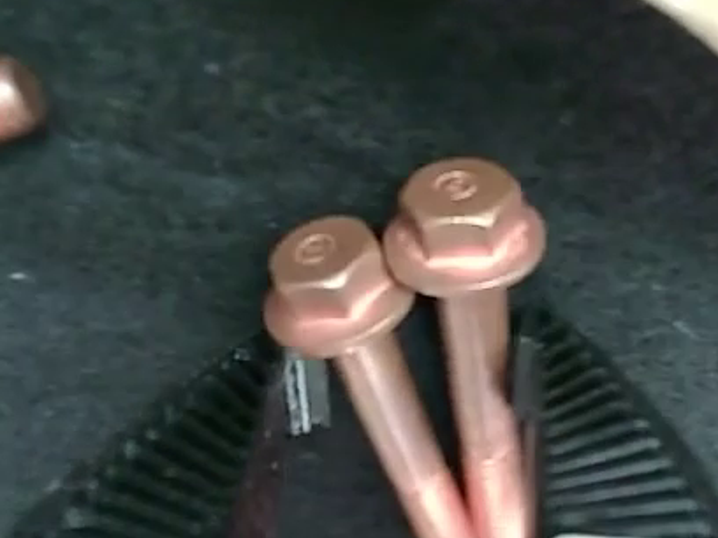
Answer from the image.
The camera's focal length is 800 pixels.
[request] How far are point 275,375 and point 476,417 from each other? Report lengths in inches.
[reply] 1.2 inches
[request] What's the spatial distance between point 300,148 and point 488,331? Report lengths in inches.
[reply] 1.5 inches
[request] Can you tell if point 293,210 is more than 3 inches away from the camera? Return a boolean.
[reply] true
